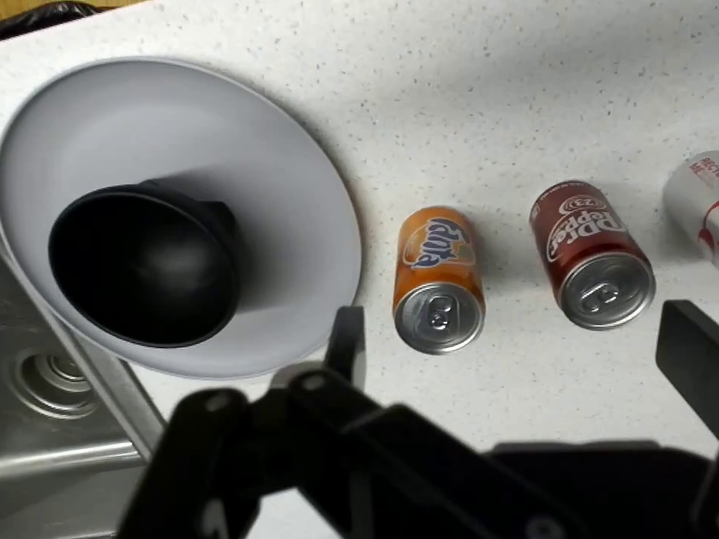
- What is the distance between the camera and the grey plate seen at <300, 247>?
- around 16.6 inches
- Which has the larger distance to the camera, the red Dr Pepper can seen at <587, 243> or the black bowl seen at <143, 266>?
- the black bowl
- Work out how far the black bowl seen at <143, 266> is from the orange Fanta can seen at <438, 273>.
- around 8.8 inches
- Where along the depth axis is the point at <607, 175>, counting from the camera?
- around 14.6 inches
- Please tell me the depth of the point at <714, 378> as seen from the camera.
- around 4.9 inches
